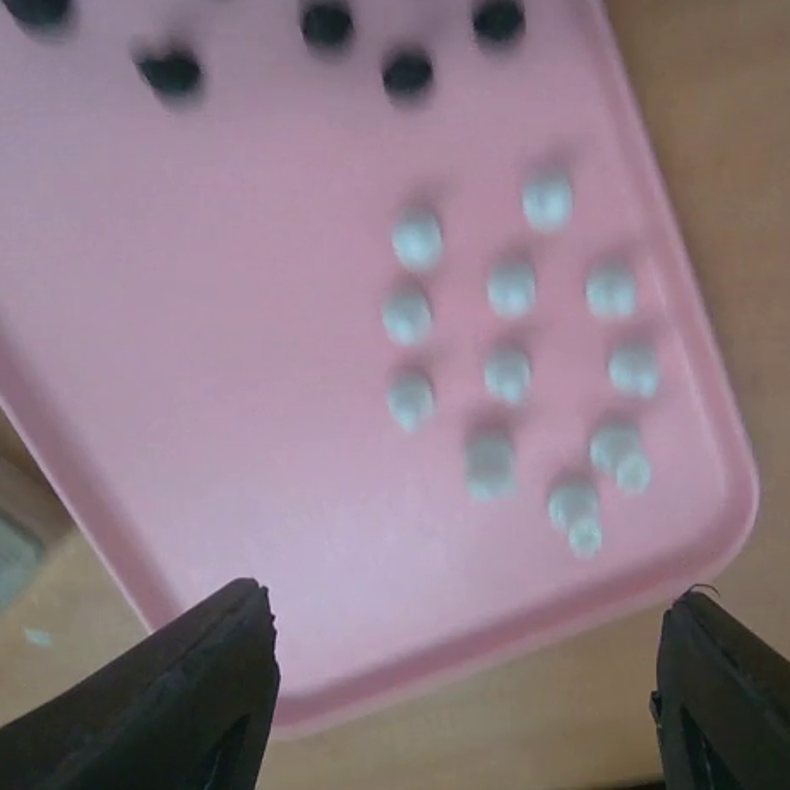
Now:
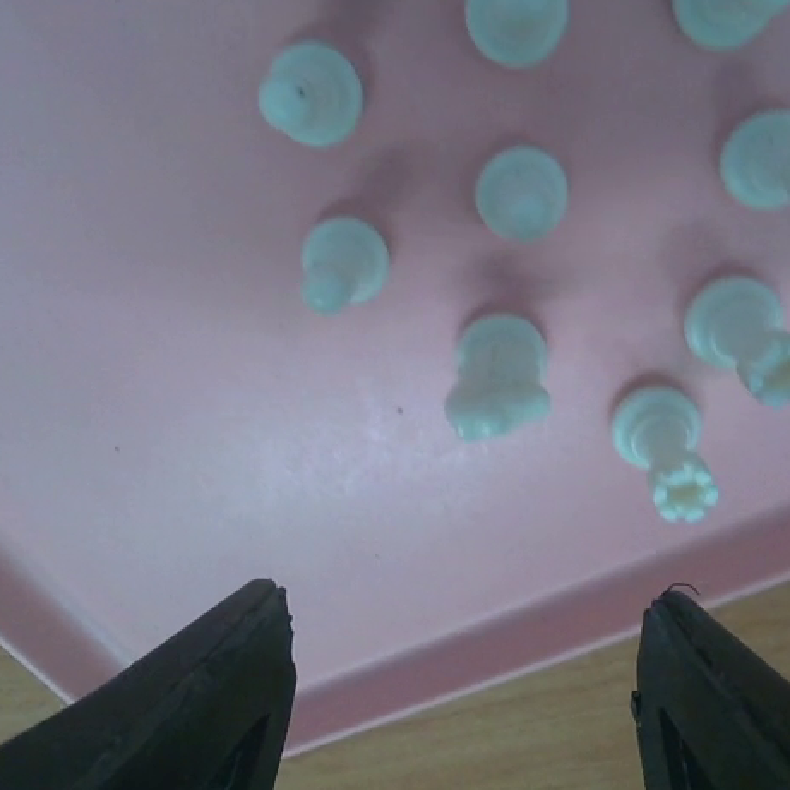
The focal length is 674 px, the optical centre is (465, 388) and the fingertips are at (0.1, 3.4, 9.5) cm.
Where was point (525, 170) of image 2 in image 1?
[511, 364]
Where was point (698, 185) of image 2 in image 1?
[597, 377]
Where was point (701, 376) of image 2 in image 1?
[597, 473]
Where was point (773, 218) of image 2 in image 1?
[633, 397]
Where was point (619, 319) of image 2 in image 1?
[555, 440]
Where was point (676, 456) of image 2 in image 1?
[582, 519]
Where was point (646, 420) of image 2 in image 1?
[567, 497]
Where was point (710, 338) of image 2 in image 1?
[601, 454]
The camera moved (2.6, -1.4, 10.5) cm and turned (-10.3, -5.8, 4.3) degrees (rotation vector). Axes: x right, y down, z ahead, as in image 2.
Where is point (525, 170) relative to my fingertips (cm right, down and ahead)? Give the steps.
In image 1: (511, 364)
Lens distortion: small
With the camera's turn undone = (511, 364) rotated by (10.3, 5.8, -4.3) degrees = (576, 233)
Disparity in y = 233 - 170 = 63 px
Pixels from centre = 233 - 388 = -155 px
Depth = (focal length * move down - pixels from centre * move ahead) / disparity = (674 * (-1.4) - (-155) * 10.5) / 63 = (-943.6 - (-1627.5)) / 63 = 683.9 / 63 = 10.9 cm
Right of the camera = (x - centre x) * depth / focal length = (525 - 465) * 10.9 / 674 = 1.0 cm
Down from the camera = (y - centre y) * depth / focal length = (170 - 388) * 10.9 / 674 = -3.5 cm
Offset = (right, down, depth) - fingertips = (1.0, -3.5, 10.9) - (0.1, 3.4, 9.5) = (0.9, -6.9, 1.4) cm
Between the fingers? no
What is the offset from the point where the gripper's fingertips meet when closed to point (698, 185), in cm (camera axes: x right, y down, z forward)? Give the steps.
In image 1: (597, 377)
Lens distortion: small
With the camera's turn undone = (597, 377) rotated by (10.3, 5.8, -4.3) degrees = (667, 239)
Disparity in y = 239 - 185 = 54 px
Pixels from centre = 239 - 388 = -149 px
Depth = (focal length * move down - pixels from centre * move ahead) / disparity = (674 * (-1.4) - (-149) * 10.5) / 54 = (-943.6 - (-1564.5)) / 54 = 620.9 / 54 = 11.5 cm
Right of the camera = (x - centre x) * depth / focal length = (698 - 465) * 11.5 / 674 = 4.0 cm
Down from the camera = (y - centre y) * depth / focal length = (185 - 388) * 11.5 / 674 = -3.5 cm
Offset = (right, down, depth) - fingertips = (4.0, -3.5, 11.5) - (0.1, 3.4, 9.5) = (3.9, -6.9, 2.0) cm
Between the fingers? no
